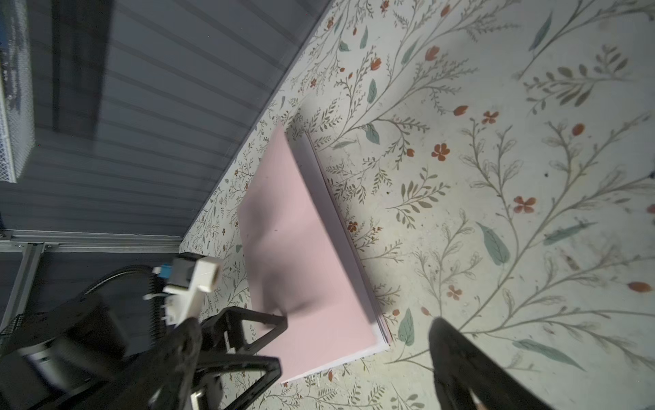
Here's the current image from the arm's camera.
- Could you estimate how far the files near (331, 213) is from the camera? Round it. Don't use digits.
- thirty-two centimetres
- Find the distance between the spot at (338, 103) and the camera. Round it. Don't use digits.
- thirty-five centimetres
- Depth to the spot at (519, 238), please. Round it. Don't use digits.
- eighteen centimetres
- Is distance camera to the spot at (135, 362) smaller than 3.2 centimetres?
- no
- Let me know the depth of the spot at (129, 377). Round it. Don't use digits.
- six centimetres
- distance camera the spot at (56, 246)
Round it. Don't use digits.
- seventy centimetres
